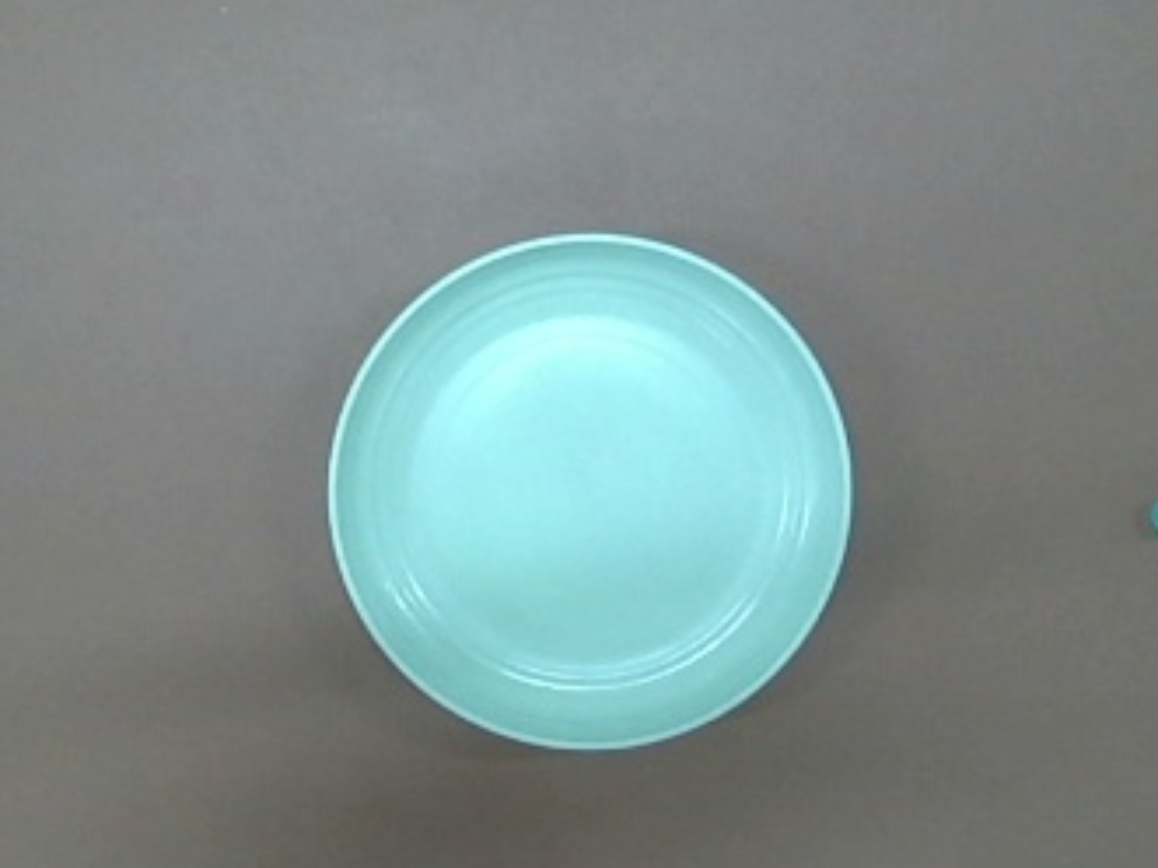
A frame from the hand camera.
The green plate has a width of 19.5 cm.
